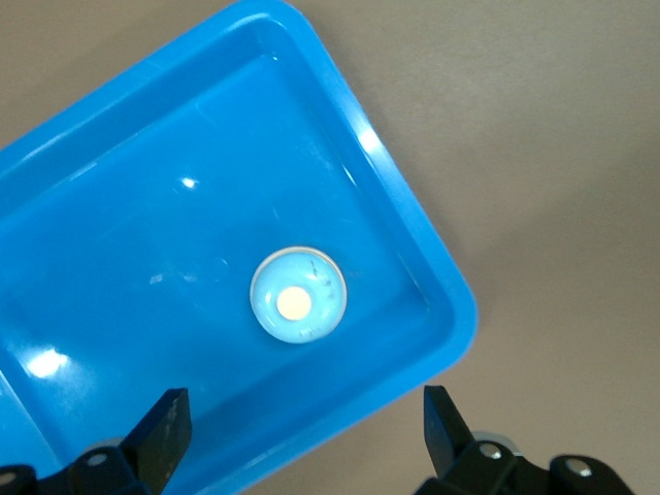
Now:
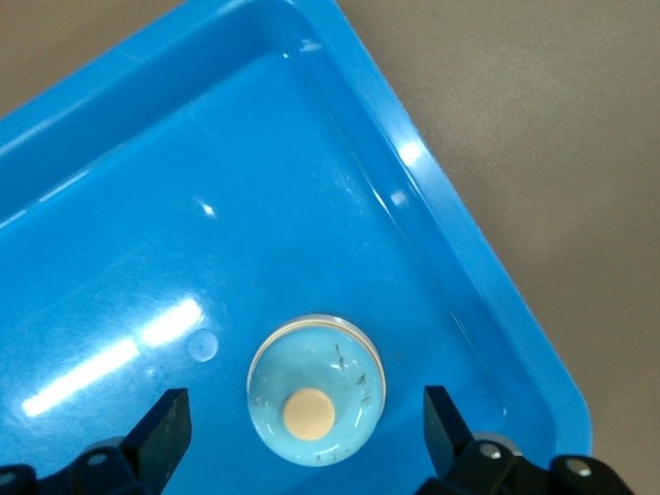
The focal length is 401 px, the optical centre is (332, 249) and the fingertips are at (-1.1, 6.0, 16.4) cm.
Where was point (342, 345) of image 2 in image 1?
[315, 262]
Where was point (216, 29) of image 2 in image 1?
[222, 43]
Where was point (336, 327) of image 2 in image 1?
[311, 252]
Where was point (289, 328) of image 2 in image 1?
[278, 254]
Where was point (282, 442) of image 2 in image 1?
[275, 325]
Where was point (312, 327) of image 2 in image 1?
[294, 252]
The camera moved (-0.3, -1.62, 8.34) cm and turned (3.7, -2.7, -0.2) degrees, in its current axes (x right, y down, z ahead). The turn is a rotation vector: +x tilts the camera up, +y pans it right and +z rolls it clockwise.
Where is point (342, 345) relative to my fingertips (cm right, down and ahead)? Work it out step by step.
Same point in image 1: (315, 262)
Lens distortion: small
With the camera's turn undone = (315, 262) rotated by (-3.7, 2.7, 0.2) degrees = (334, 288)
Parallax in y = 288 - 345 = -57 px
Pixels from centre = 288 - 249 = 39 px
Depth = (focal length × move down - pixels from centre × move ahead) / parallax = (401 × (-1.62) - 39 × 8.34) / (-57) = (-649.62 - 325.26) / (-57) = -974.88 / (-57) = 17.1 cm
Right of the camera = (x - centre x) × depth / focal length = (342 - 332) × 17.1 / 401 = 0.4 cm
Down from the camera = (y - centre y) × depth / focal length = (345 - 249) × 17.1 / 401 = 4.1 cm
From the fingertips = (right, down, depth) - fingertips = (0.4, 4.1, 17.1) - (-1.1, 6.0, 16.4) = (1.5, -1.9, 0.7) cm
Between the fingers? maybe
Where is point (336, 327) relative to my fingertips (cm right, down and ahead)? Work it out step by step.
Same point in image 1: (311, 252)
Lens distortion: small
With the camera's turn undone = (311, 252) rotated by (-3.7, 2.7, 0.2) degrees = (330, 278)
Parallax in y = 278 - 327 = -49 px
Pixels from centre = 278 - 249 = 29 px
Depth = (focal length × move down - pixels from centre × move ahead) / parallax = (401 × (-1.62) - 29 × 8.34) / (-49) = (-649.62 - 241.86) / (-49) = -891.48 / (-49) = 18.2 cm
Right of the camera = (x - centre x) × depth / focal length = (336 - 332) × 18.2 / 401 = 0.2 cm
Down from the camera = (y - centre y) × depth / focal length = (327 - 249) × 18.2 / 401 = 3.5 cm
From the fingertips = (right, down, depth) - fingertips = (0.2, 3.5, 18.2) - (-1.1, 6.0, 16.4) = (1.3, -2.5, 1.8) cm
Between the fingers? no
